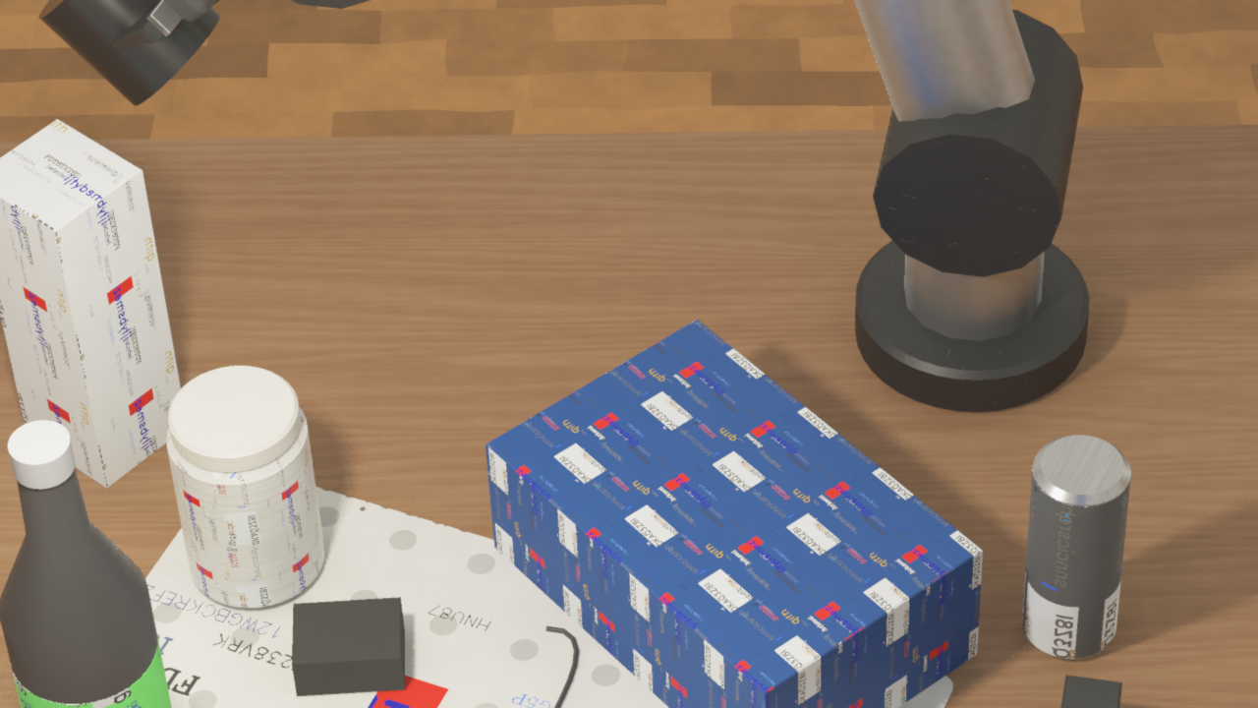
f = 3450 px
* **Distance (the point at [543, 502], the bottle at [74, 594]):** 0.32 metres
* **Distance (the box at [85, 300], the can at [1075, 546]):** 0.58 metres
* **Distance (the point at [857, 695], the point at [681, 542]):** 0.13 metres
